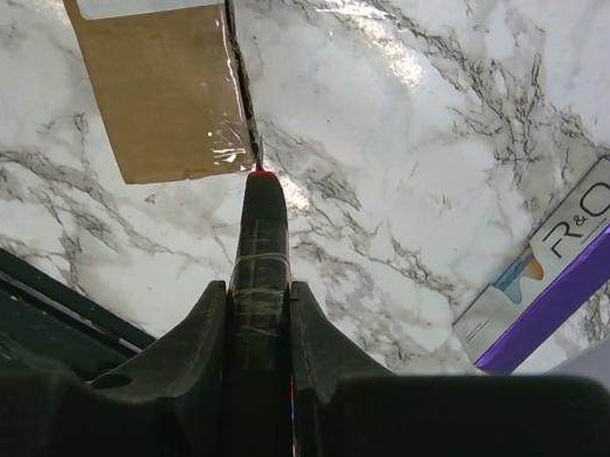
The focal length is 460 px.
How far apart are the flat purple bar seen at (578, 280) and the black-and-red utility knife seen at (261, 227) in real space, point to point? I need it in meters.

0.296 meters

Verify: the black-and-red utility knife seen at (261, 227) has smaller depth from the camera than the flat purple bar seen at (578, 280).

Yes

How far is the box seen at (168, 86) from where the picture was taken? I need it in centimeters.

21.6 centimeters

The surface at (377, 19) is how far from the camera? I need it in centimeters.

28.3 centimeters

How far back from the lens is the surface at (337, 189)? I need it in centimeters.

34.3 centimeters

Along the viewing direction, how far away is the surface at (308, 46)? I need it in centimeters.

28.7 centimeters

